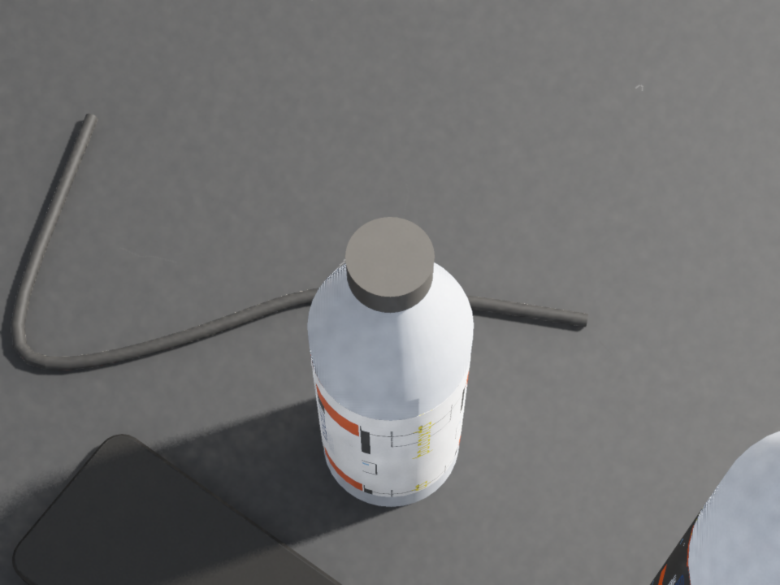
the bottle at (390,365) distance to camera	50.0 cm
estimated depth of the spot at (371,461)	57.6 cm
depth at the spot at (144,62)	73.1 cm
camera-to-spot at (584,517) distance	62.7 cm
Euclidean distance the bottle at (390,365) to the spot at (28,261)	25.0 cm
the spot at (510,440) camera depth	64.3 cm
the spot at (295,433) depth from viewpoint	64.4 cm
